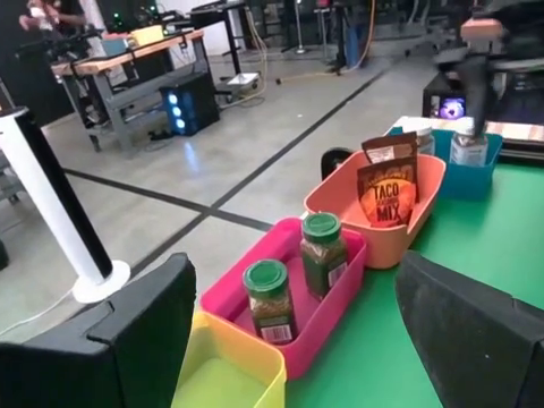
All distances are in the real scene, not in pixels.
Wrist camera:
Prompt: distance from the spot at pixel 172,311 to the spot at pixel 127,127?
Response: 370.3 cm

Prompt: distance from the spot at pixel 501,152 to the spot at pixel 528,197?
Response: 14.3 cm

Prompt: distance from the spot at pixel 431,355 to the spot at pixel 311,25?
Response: 581.2 cm

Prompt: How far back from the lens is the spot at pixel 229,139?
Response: 338.2 cm

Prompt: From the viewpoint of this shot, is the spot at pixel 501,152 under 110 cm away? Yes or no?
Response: yes

